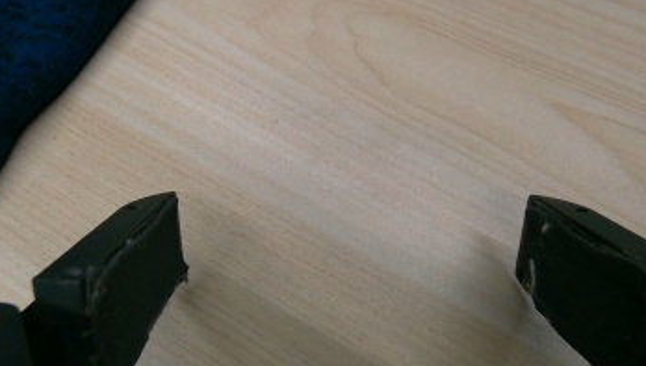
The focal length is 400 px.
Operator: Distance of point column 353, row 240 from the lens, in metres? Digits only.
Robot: 0.109
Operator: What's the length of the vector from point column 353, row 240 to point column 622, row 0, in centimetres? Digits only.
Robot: 12.7
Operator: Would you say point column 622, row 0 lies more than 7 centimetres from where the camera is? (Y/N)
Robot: Y.
